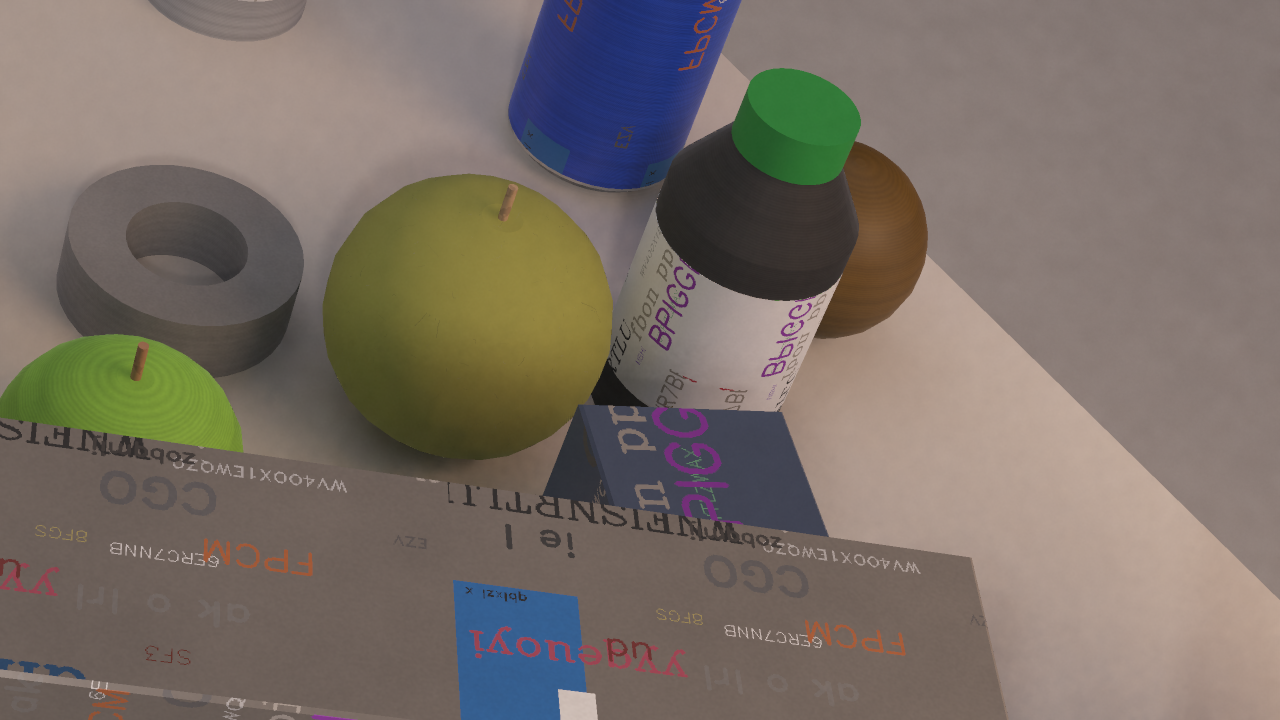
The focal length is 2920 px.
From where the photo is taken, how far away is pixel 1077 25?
7.218ft

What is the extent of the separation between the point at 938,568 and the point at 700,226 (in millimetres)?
246

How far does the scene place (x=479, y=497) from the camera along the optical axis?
0.482 meters

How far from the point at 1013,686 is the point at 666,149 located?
0.194 meters

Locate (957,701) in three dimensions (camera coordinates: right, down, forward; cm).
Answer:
(5.2, 5.6, 48.0)

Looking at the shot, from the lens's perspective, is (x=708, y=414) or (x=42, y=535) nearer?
(x=42, y=535)

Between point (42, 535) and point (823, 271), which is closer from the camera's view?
point (42, 535)

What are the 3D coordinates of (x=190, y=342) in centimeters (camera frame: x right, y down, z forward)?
(-11.4, -0.4, 74.0)

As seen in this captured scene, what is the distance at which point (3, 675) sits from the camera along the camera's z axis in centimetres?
42.7

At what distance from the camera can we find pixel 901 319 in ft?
2.800

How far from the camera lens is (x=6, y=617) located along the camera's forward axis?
0.434m

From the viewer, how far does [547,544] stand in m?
0.479

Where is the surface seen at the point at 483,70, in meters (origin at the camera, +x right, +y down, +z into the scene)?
(-0.047, -0.087, 0.881)

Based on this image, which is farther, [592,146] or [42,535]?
[592,146]

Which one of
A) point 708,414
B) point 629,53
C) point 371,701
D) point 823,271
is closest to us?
point 371,701

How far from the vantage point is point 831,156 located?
0.726 m

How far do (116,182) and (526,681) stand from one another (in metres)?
0.347

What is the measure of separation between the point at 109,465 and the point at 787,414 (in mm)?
367

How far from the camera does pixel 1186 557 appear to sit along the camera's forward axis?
2.670 feet

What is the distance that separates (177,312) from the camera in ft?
2.420

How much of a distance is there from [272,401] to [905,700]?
0.311 m

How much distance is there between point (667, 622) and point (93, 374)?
0.232m

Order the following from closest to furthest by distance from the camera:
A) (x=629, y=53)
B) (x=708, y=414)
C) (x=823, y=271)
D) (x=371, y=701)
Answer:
(x=371, y=701), (x=708, y=414), (x=823, y=271), (x=629, y=53)
